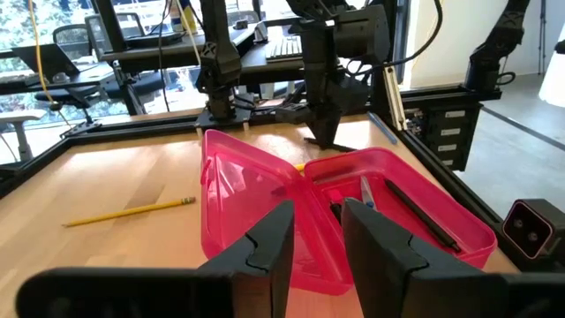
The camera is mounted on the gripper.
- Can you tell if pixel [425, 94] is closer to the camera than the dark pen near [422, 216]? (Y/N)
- N
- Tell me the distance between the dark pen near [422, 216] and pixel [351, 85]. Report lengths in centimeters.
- Approximately 22.9 cm.
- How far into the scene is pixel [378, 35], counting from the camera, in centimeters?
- 40.2 cm from the camera.
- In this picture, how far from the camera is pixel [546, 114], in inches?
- I'd say 98.4 in.
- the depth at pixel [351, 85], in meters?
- The camera is 0.457 m from pixel [351, 85].
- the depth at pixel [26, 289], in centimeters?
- It's roughly 3.7 cm from the lens.
